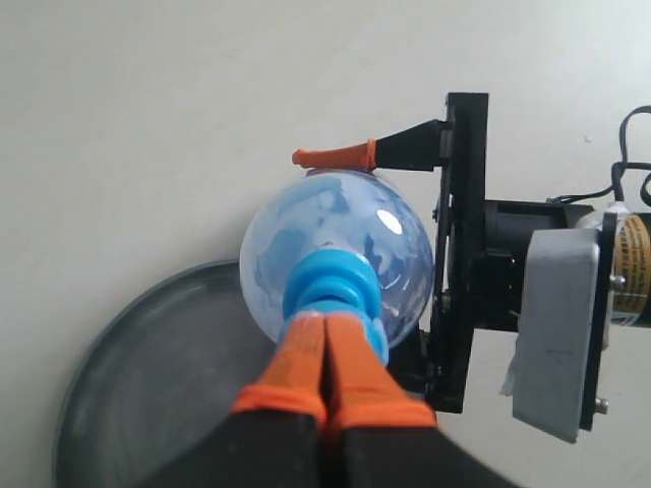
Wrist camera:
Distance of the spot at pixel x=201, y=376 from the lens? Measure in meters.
Approximately 0.362 meters.
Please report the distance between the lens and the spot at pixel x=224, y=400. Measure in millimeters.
Approximately 361 millimeters.
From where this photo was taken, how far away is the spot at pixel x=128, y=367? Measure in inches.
Approximately 14.0 inches.
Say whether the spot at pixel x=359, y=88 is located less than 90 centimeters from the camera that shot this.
Yes.
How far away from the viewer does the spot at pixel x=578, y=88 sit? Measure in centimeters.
Approximately 43.9 centimeters.
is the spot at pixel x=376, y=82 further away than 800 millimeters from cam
No.
